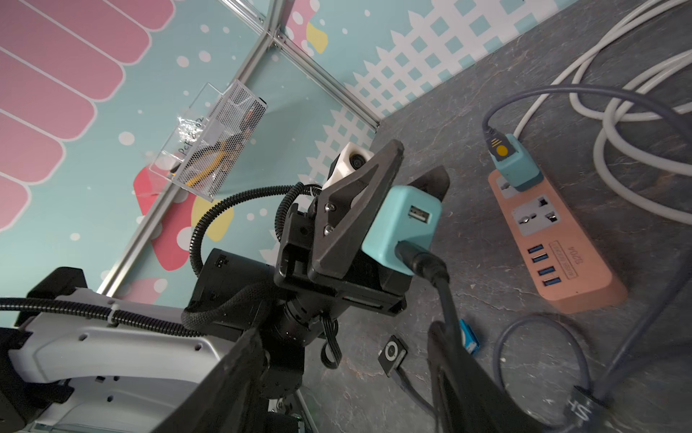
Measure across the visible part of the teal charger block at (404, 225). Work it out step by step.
Actual size ≈ 4.0 cm
Opposite edges: (384, 266), (422, 191)
Size in the image = sqrt((422 - 384)^2 + (266 - 191)^2) = 84 px
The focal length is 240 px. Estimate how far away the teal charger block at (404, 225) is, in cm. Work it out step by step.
Distance = focal length * actual size / size in the image = 240 * 4.0 / 84 = 11.4 cm
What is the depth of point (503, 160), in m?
0.25
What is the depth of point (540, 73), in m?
0.36
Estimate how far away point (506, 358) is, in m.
0.23
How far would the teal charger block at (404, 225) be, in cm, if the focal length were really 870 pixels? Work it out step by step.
Distance = focal length * actual size / size in the image = 870 * 4.0 / 84 = 41.4 cm
